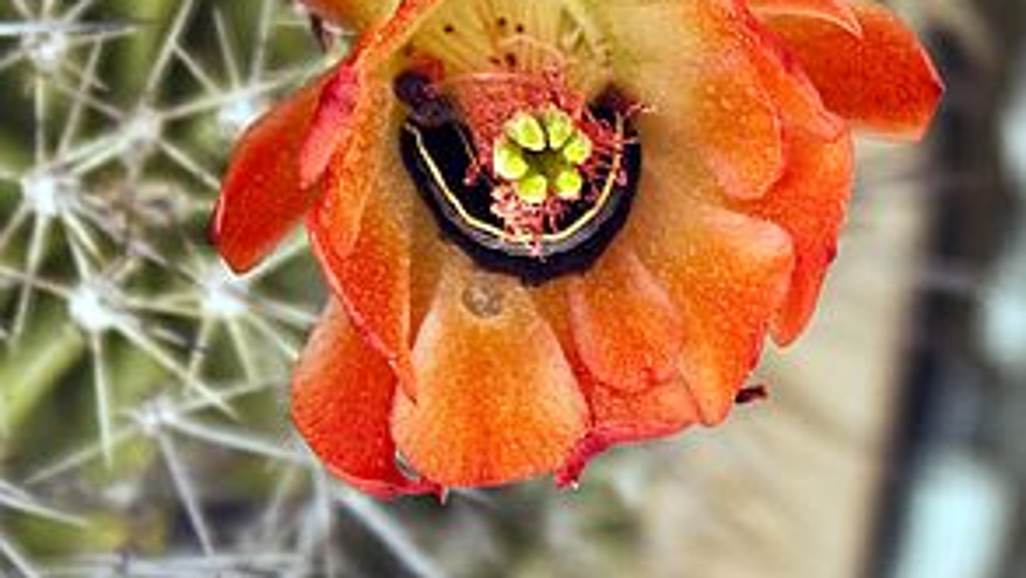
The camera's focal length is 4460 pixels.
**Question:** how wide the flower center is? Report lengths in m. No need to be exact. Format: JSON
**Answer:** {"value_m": 0.02}

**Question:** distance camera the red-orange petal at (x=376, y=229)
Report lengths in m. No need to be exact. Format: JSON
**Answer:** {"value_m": 0.31}

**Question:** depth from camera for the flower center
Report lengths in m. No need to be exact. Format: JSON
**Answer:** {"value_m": 0.32}

